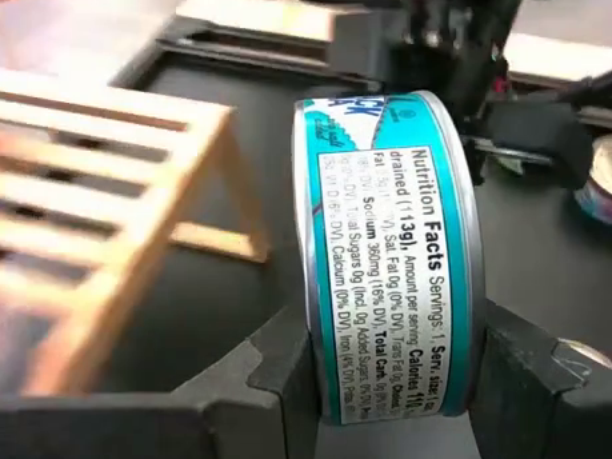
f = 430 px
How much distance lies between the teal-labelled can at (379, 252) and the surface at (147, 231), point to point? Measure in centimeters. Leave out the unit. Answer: 17.5
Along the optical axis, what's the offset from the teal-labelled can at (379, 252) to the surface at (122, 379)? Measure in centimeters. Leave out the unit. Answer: 28.0
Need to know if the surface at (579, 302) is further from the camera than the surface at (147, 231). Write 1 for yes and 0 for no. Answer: 1
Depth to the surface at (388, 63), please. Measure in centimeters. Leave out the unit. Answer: 20.9
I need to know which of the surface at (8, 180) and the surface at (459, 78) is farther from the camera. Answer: surface at (8, 180)
